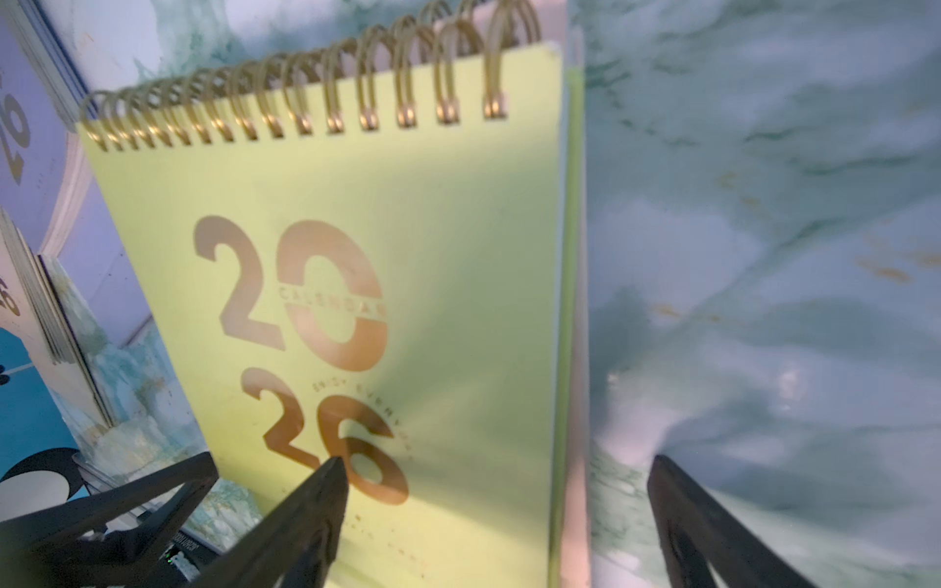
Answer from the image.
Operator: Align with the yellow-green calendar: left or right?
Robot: left
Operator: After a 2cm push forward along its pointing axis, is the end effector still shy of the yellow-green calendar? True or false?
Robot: false
